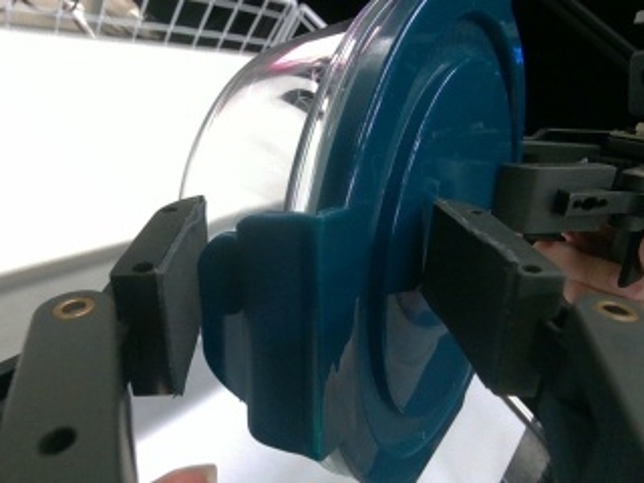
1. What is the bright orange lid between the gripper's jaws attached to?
The lid is teal rather than bright orange, and it is attached to a transparent container.
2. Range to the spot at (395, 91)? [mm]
About 95 millimeters
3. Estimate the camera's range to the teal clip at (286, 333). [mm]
About 88 millimeters
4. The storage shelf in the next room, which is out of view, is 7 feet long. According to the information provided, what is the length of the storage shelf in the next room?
The storage shelf in the next room is 7 feet long.
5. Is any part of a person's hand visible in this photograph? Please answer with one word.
Yes
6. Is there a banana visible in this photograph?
No, there is no banana visible in the photograph.
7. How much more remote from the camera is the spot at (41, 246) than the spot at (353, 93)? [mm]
About 265 millimeters
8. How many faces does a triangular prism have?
A triangular prism has five faces.
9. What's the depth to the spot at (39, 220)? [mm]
About 369 millimeters
